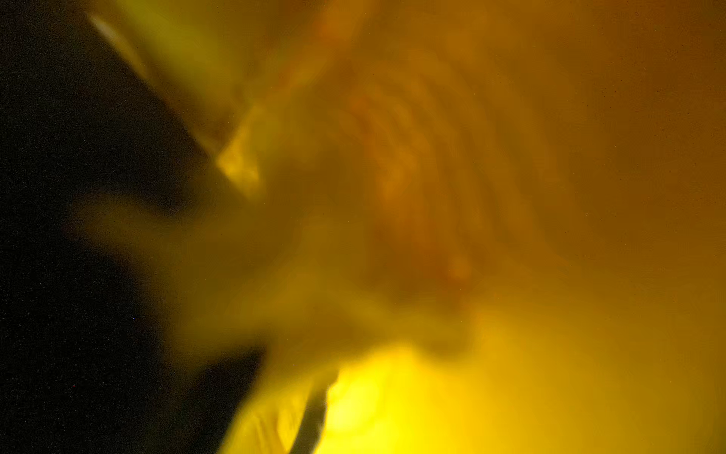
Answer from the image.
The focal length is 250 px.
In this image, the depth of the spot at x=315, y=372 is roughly 7 cm.
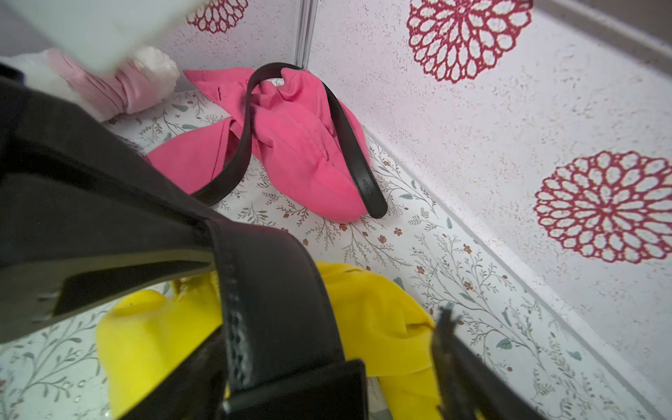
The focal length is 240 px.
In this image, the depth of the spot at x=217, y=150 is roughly 40 cm.
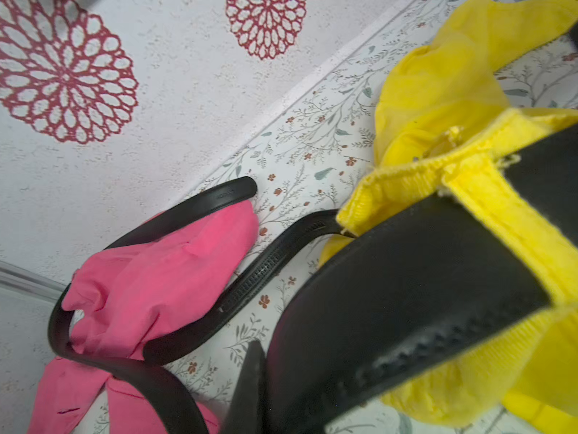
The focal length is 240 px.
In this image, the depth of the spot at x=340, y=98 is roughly 47 cm.
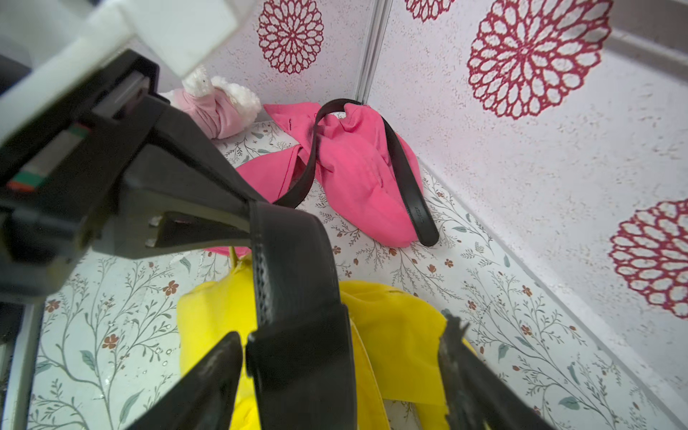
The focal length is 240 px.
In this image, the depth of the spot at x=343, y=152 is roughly 47 cm.
